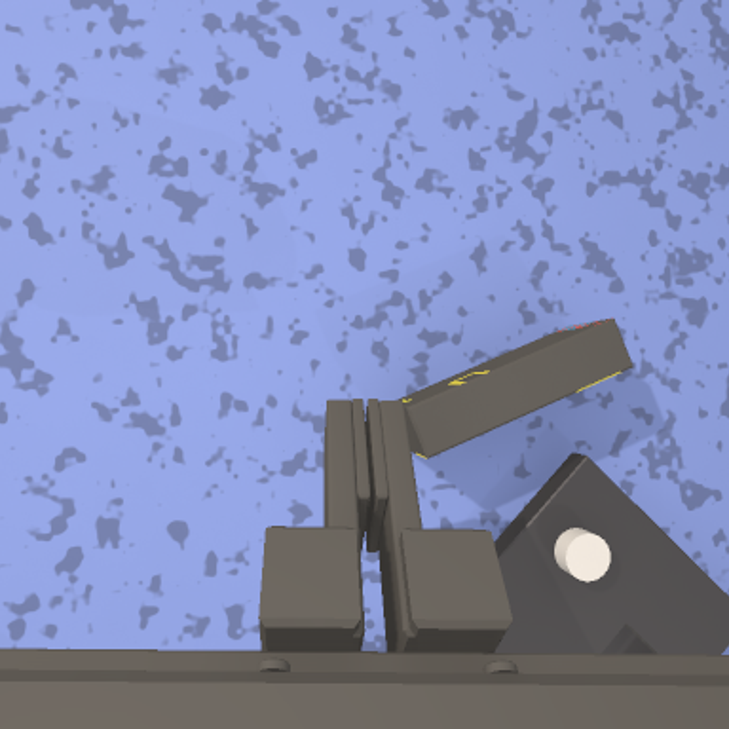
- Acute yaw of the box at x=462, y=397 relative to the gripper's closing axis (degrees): 24
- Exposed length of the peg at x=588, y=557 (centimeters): 0.7
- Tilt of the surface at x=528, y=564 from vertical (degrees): 90
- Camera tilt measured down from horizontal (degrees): 79
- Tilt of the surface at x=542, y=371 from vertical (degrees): 90
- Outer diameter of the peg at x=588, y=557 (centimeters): 1.4
